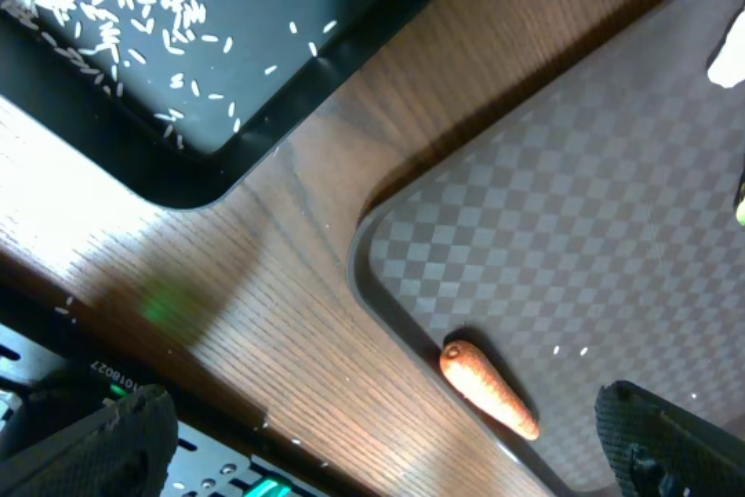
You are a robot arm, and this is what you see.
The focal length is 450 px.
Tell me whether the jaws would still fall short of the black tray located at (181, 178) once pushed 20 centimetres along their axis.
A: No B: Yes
A

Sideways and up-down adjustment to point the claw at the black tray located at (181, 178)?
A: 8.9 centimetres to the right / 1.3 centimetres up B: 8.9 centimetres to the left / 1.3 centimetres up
B

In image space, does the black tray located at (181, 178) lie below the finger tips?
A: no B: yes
A

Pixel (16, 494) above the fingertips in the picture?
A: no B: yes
A

